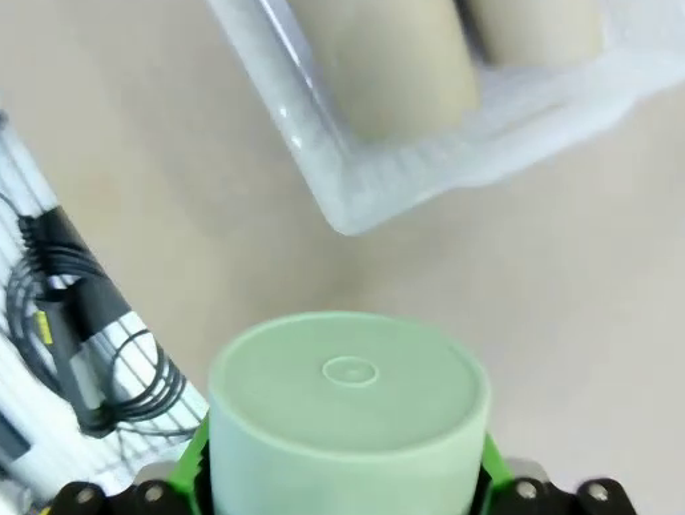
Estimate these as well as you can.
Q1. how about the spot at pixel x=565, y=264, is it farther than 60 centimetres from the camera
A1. nope

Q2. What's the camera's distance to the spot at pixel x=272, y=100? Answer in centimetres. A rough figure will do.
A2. 19 centimetres

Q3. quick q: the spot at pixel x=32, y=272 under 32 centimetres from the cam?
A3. nope

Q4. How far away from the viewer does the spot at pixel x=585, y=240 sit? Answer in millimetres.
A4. 290 millimetres

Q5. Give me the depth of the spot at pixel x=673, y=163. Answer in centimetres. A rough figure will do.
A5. 27 centimetres

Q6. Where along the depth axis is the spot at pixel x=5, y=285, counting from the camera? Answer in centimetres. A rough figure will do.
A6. 46 centimetres

